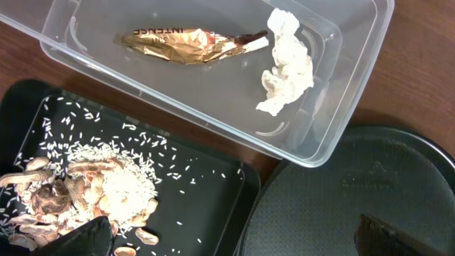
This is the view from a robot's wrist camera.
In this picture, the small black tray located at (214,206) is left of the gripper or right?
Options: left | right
left
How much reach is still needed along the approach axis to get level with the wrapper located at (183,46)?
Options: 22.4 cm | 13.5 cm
22.4 cm
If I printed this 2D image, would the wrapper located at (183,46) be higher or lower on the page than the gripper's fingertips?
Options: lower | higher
higher
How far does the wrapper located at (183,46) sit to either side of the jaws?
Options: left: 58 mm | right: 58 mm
left: 58 mm
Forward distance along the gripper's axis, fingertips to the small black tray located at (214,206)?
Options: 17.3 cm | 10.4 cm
17.3 cm
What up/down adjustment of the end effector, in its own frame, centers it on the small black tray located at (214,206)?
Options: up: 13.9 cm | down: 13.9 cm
down: 13.9 cm
